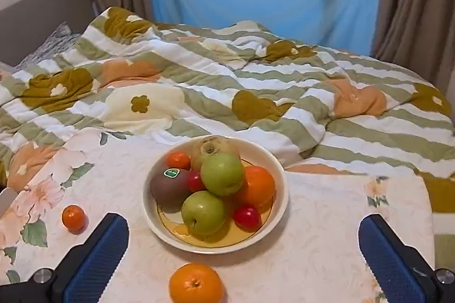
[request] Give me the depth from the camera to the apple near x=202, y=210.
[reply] 310 mm
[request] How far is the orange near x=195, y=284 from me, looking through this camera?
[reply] 246 mm
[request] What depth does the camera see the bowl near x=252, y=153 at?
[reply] 421 mm
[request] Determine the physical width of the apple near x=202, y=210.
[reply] 53 mm
